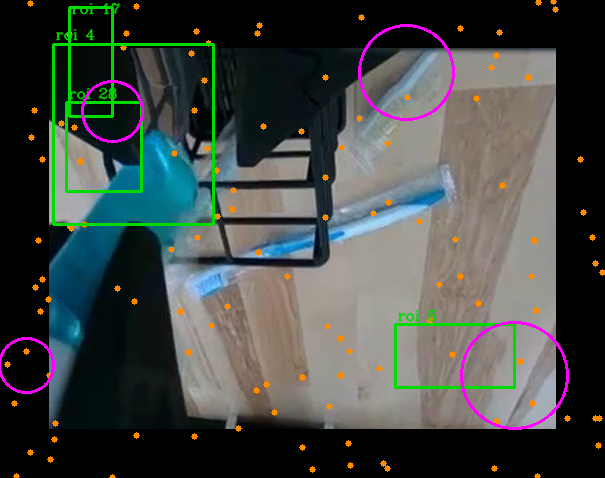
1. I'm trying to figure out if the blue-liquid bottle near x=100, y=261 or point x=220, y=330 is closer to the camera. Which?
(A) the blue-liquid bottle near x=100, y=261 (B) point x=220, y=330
(A)
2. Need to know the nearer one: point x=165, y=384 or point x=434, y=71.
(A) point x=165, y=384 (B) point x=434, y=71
(A)
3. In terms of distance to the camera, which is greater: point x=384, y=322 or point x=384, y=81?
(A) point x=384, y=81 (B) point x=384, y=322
(B)
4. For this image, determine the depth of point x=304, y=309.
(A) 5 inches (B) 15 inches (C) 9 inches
(B)
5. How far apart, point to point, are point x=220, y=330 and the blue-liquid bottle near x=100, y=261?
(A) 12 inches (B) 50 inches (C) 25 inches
(A)
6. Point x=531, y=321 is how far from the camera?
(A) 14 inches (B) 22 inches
(A)
